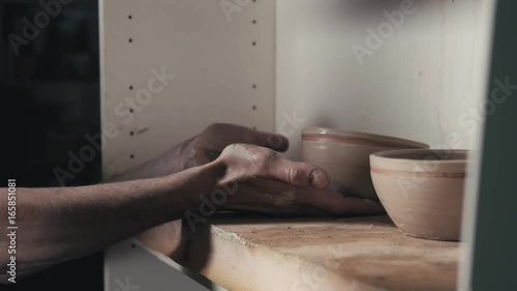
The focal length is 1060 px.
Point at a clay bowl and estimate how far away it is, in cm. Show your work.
Position in the image: (348, 156)
Edges: (302, 151), (428, 147)
Apparent size = sqrt((428 - 302)**2 + (151 - 147)**2) = 126 px
True size ~ 15.5 cm
Distance from the camera = focal length * true size / apparent size = 1060 * 15.5 / 126 = 130.4 cm
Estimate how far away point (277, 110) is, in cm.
170.3
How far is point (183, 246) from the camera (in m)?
1.28
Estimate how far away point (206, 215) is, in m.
1.29
